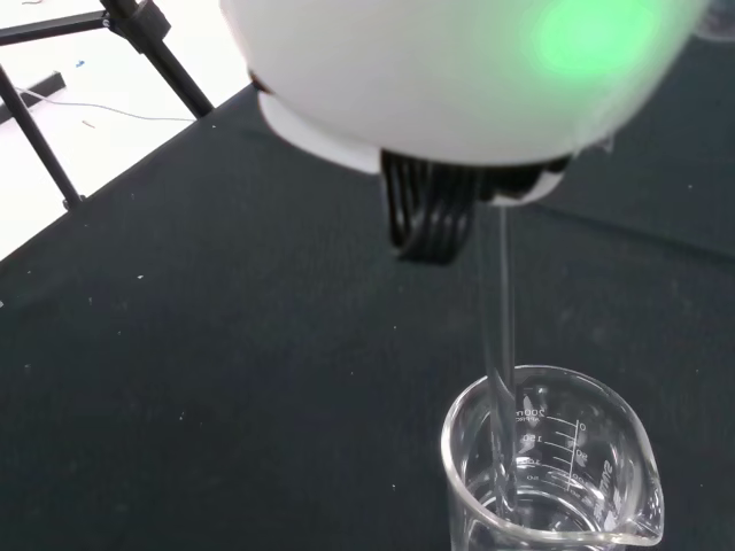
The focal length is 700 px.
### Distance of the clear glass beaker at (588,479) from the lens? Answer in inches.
11.0

